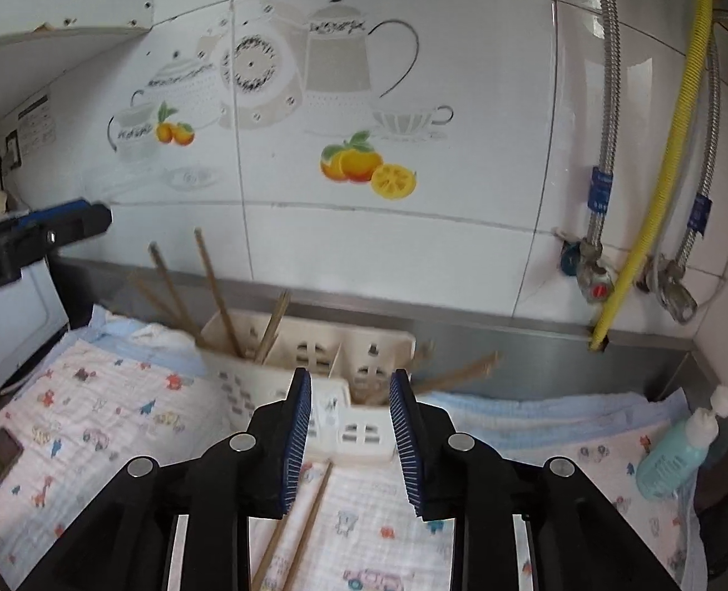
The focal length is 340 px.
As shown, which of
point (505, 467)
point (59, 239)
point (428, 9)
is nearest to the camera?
point (505, 467)

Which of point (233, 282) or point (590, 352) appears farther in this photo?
point (233, 282)

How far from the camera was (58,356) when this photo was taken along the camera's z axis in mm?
419

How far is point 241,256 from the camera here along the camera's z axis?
418mm

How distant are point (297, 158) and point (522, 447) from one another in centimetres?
41.7

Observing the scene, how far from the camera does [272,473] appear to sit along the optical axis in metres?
0.07

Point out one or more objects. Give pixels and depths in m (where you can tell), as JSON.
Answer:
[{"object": "holder", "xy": [242, 388], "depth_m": 0.297}, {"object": "teal pump bottle", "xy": [676, 449]}]

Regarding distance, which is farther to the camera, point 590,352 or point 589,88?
point 590,352

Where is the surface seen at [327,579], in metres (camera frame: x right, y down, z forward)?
(-0.028, 0.253, 0.226)

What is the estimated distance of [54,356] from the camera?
416 mm

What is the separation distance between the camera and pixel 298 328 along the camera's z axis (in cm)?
32.3

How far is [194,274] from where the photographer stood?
1.469ft

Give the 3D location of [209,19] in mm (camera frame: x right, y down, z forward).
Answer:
(-166, -307, 258)

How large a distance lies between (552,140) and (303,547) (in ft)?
1.48

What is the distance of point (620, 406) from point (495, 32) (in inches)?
19.07

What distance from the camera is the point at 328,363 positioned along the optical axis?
1.107ft

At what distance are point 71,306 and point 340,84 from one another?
2.255 feet

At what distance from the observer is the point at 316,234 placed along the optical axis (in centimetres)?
38.2
